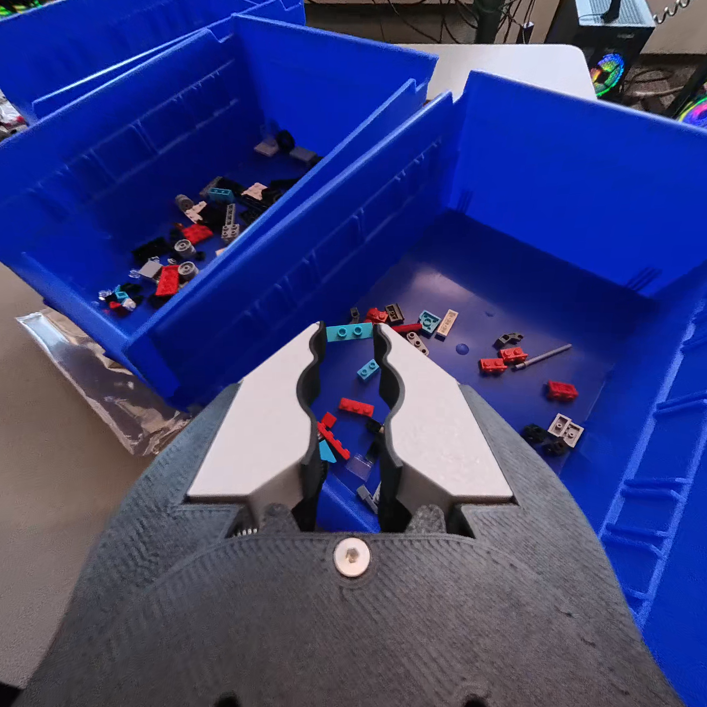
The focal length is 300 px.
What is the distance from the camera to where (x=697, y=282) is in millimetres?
192

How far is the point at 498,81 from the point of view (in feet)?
0.68

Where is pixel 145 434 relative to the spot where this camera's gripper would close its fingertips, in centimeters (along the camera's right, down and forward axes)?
(-14.2, 7.1, 5.1)

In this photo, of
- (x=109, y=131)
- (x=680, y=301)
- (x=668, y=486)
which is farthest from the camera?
(x=109, y=131)

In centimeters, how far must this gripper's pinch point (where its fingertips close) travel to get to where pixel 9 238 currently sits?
27.6

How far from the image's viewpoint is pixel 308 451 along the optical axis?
0.07 meters

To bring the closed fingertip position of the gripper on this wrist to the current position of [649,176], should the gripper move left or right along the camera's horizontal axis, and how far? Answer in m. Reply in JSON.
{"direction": "right", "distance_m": 0.191}

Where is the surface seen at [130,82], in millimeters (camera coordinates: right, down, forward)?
(-178, -217, 237)

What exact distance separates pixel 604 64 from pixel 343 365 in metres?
1.73

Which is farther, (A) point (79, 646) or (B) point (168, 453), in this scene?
(B) point (168, 453)

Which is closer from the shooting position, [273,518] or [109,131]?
[273,518]

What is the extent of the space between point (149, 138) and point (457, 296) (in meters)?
0.30

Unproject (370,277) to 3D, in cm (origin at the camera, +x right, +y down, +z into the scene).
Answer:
(1.5, -6.3, 24.7)

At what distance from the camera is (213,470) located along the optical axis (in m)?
0.07

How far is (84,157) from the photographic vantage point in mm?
235

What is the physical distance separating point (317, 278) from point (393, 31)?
183.3cm

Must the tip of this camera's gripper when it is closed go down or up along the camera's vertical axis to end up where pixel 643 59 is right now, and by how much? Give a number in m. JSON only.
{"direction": "up", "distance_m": 1.811}

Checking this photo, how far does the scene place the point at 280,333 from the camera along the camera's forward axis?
193mm

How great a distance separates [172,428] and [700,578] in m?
0.26

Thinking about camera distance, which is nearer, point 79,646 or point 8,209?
point 79,646

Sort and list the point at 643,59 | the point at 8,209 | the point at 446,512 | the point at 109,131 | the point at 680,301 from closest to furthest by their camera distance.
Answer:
1. the point at 446,512
2. the point at 680,301
3. the point at 8,209
4. the point at 109,131
5. the point at 643,59

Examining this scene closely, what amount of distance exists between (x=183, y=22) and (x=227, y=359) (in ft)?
1.70

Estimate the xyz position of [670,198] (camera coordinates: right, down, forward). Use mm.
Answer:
(204, -100, 191)

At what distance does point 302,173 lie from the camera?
0.33 m

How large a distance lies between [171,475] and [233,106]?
381 millimetres

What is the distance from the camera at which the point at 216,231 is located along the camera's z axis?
295mm

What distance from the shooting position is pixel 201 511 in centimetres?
6.0
